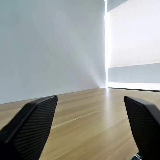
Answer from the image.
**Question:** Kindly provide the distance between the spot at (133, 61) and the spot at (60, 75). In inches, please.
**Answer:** It's about 24.3 inches.

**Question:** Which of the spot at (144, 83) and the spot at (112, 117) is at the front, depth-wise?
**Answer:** The spot at (112, 117) is nearer.

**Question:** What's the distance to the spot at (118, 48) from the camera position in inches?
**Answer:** Roughly 36.4 inches.

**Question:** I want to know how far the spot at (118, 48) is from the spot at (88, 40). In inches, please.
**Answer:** I get 11.3 inches.

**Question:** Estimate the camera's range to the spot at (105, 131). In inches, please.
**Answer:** 10.1 inches, roughly.

